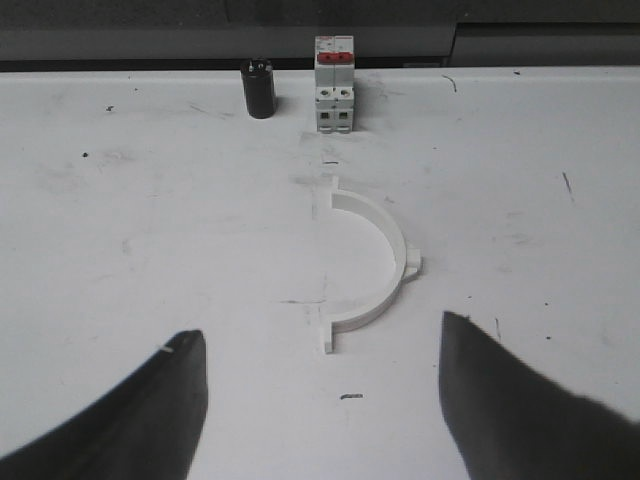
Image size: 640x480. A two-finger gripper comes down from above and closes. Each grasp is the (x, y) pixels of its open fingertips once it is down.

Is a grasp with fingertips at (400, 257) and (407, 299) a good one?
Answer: No

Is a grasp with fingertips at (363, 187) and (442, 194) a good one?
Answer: No

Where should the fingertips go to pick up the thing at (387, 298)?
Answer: [[380, 255], [432, 257]]

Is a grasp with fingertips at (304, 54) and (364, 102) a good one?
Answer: Yes

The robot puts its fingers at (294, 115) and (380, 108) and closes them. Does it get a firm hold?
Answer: No

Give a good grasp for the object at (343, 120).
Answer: [[304, 78], [365, 78]]

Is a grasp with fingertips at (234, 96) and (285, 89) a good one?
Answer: Yes

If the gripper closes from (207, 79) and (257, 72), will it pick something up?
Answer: No

